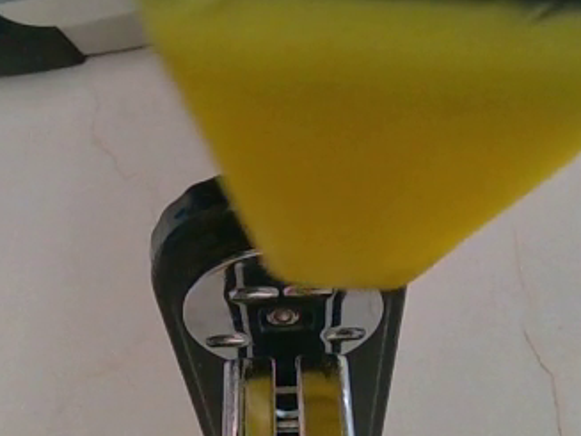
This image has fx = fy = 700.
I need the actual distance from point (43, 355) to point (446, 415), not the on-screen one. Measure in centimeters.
15.6

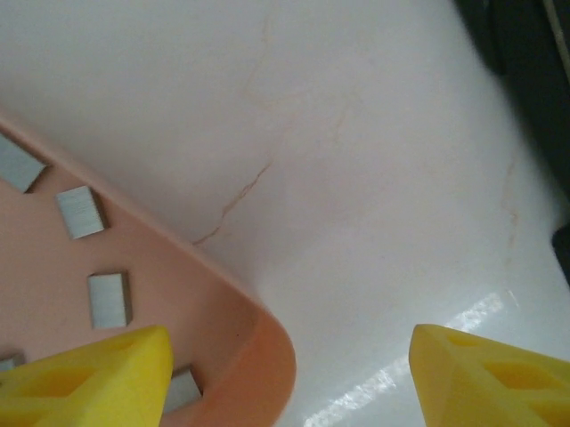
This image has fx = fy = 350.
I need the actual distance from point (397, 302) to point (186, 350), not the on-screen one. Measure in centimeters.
8.7

